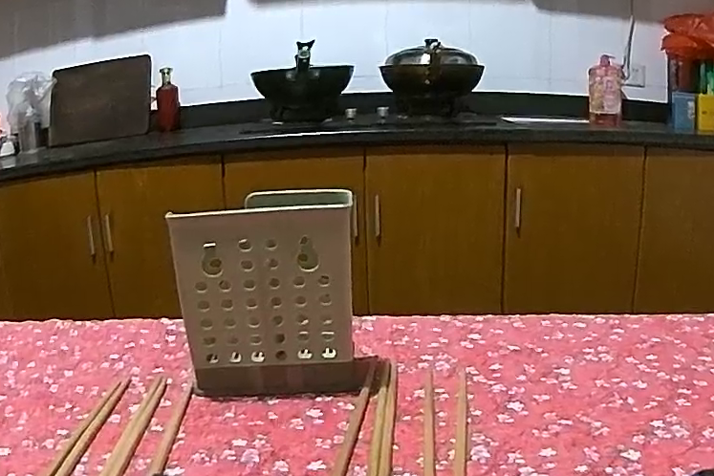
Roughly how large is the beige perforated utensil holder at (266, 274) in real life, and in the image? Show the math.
True span: about 15.8 cm
Edges: (258, 192), (271, 395)
Span in the image = sqrt((271 - 258)^2 + (395 - 192)^2) = 203 px
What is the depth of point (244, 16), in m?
1.805
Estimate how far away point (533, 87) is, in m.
2.022
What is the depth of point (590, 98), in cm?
198.8
